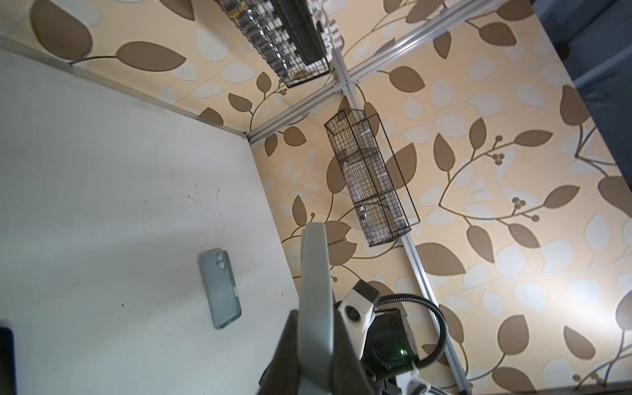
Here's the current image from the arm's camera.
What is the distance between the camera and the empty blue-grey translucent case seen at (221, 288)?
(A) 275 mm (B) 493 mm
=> B
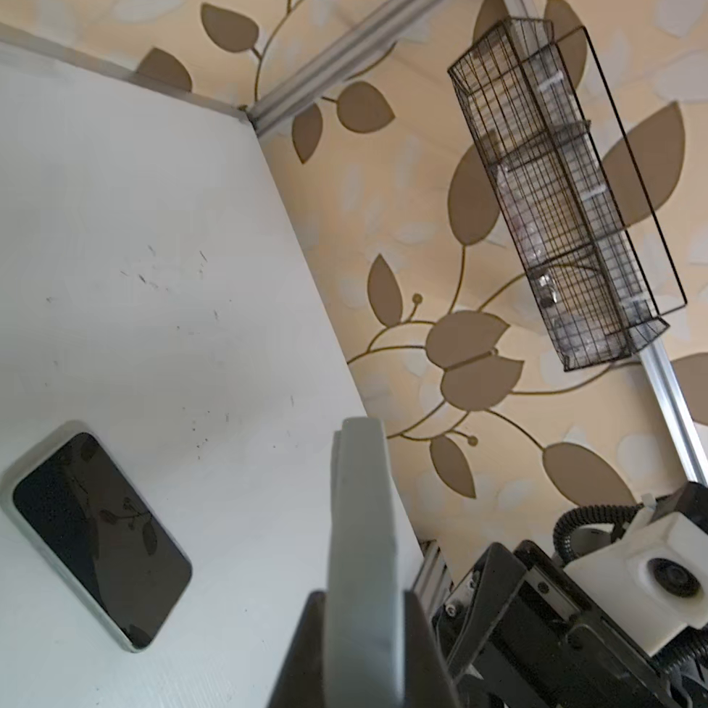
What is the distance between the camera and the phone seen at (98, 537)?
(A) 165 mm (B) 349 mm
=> B
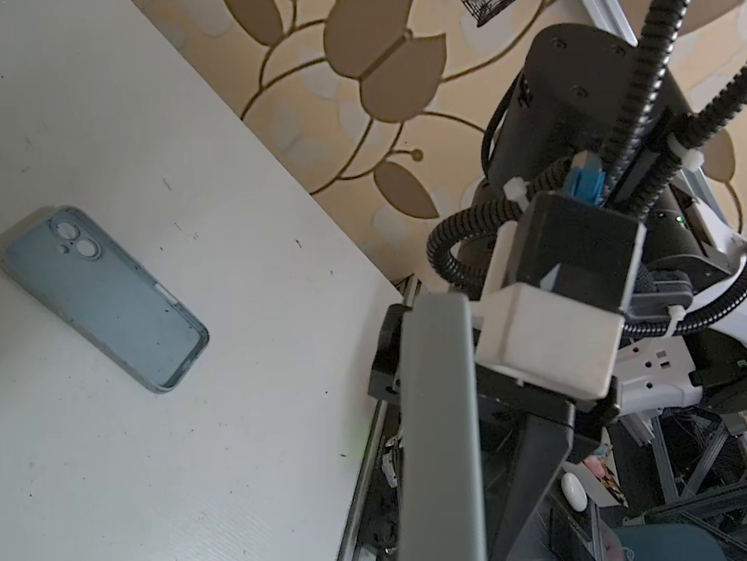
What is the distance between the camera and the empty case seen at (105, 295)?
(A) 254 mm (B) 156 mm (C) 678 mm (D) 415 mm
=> D
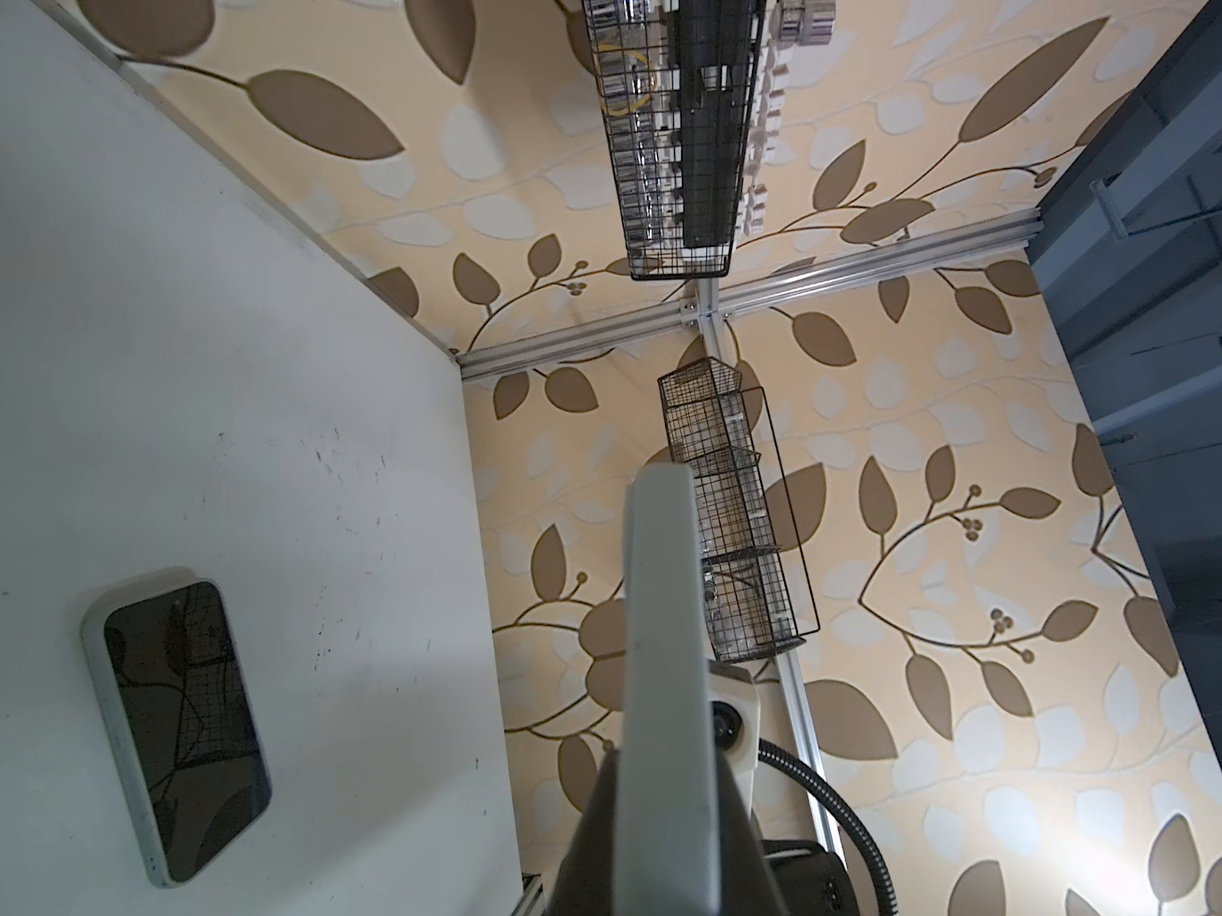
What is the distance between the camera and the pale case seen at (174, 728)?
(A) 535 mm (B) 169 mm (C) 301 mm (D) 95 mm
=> C
